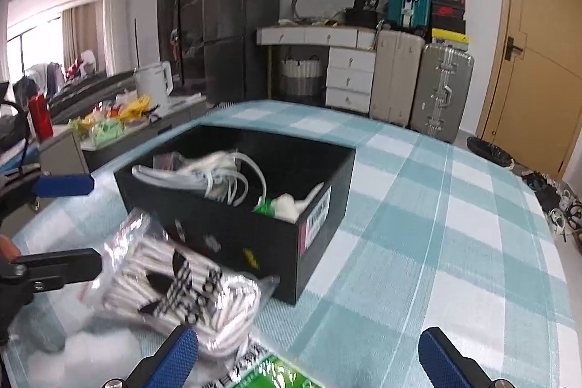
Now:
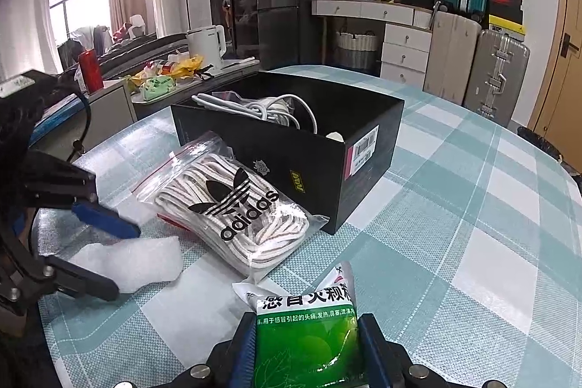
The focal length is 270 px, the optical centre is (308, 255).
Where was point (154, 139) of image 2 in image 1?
[102, 201]
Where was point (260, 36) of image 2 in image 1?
[207, 68]
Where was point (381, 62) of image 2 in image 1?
[326, 87]
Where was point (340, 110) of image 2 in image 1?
[289, 168]
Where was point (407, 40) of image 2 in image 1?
[351, 62]
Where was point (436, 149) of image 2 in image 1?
[390, 187]
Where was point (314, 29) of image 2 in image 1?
[259, 59]
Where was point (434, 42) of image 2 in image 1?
[379, 62]
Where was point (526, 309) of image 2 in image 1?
[496, 344]
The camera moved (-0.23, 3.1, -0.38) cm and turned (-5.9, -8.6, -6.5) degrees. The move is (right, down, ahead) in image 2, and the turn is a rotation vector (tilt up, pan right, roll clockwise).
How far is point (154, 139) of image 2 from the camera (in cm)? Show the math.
In image 1: (102, 201)
Lens distortion: too large to triangulate
Depth ≈ 30.0 cm
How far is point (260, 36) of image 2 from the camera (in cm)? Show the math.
In image 1: (207, 68)
Lens distortion: too large to triangulate
Depth ≈ 184.9 cm
